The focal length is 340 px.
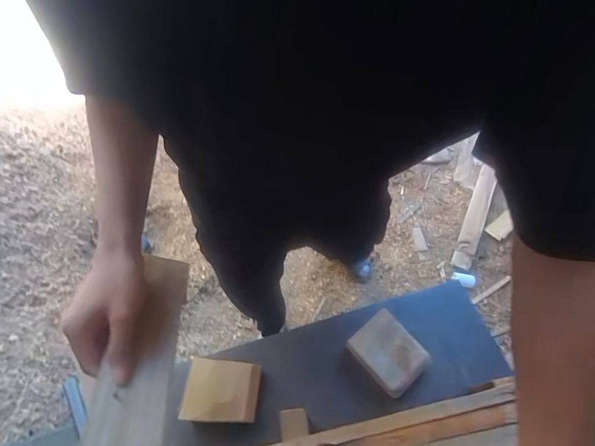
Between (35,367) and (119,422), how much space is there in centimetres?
102.7

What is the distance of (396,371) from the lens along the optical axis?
1.699 ft

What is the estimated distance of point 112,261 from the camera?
36.7 centimetres

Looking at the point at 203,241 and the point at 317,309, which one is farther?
the point at 317,309

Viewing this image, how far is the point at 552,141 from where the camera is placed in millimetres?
313

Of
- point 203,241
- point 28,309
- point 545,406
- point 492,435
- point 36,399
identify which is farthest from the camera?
point 28,309

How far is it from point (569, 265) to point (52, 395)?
4.383 feet

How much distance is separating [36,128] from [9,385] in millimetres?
1465

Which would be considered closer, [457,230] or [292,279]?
[292,279]

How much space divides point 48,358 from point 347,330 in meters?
1.082

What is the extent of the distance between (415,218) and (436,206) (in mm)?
191

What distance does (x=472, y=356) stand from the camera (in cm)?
55.9

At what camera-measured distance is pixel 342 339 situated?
0.561 meters

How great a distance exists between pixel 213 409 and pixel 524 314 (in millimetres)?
425

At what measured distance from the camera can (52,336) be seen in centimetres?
116.6

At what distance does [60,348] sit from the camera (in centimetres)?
115.6

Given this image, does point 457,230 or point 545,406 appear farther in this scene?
point 457,230

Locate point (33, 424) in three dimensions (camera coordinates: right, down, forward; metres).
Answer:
(-0.748, 0.573, 0.964)

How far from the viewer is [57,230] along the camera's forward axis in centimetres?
146.6

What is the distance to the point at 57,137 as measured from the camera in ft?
6.181

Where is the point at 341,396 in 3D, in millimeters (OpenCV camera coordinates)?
(67, 265, 517)

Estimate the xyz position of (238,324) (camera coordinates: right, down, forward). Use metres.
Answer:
(-0.236, 0.404, 1.351)

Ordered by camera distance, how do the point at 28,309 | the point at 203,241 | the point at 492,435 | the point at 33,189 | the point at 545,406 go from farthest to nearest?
the point at 33,189
the point at 28,309
the point at 203,241
the point at 492,435
the point at 545,406
